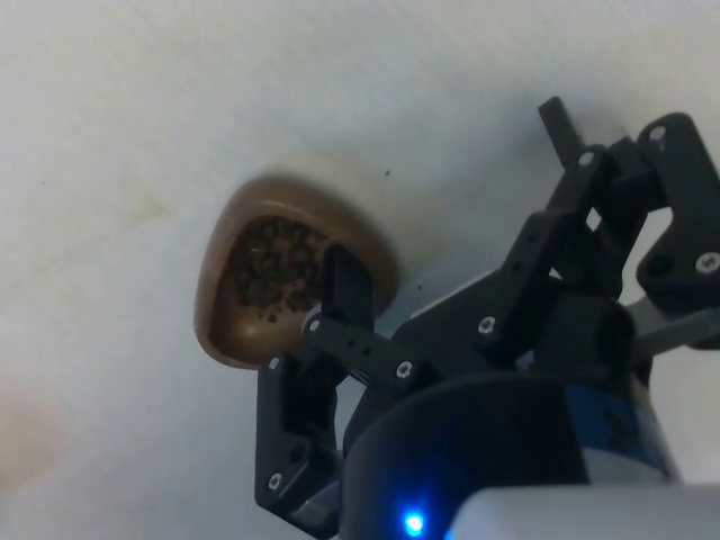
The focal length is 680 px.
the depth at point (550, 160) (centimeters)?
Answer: ~26.2 cm
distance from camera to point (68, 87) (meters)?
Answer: ~0.254 m
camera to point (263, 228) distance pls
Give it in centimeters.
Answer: ~27.9 cm
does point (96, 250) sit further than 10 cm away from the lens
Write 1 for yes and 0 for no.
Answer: 1
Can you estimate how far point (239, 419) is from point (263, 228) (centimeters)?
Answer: ~11.6 cm
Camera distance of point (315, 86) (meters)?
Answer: ~0.249 m
